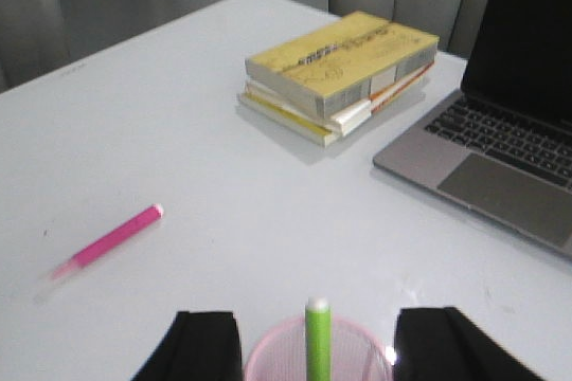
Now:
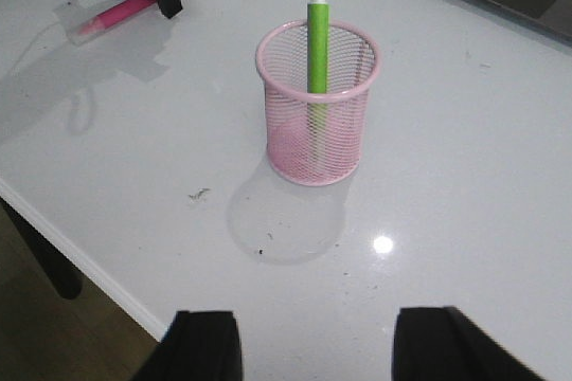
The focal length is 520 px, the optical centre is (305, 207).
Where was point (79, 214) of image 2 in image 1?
out of view
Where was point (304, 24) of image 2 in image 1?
[302, 326]
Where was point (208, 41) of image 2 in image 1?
[196, 281]
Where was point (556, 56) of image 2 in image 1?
out of view
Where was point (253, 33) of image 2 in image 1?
[247, 267]
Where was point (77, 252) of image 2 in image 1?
out of view
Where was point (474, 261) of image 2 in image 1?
out of view
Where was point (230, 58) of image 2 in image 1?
[220, 304]
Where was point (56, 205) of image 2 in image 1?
out of view
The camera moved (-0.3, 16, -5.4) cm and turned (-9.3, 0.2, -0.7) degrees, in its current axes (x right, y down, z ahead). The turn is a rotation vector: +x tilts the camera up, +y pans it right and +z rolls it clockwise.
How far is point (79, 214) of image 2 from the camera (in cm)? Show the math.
In image 1: out of view, so can't triangulate
Depth ≈ 41.1 cm
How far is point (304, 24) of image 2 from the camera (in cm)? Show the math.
In image 1: (302, 326)
Lens distortion: small
Without the rotation = (302, 326) rotated by (9.3, -0.2, 0.7) degrees = (299, 240)
Disparity in y = 240 − 24 = 216 px
Pixels from centre = 240 − 207 = 33 px
Depth = (focal length × move down − pixels from centre × move ahead) / disparity = (520 × 16 − 33 × (-5.4)) / 216 = (8320 − (-178.2)) / 216 = 8498.2 / 216 = 39.3 cm
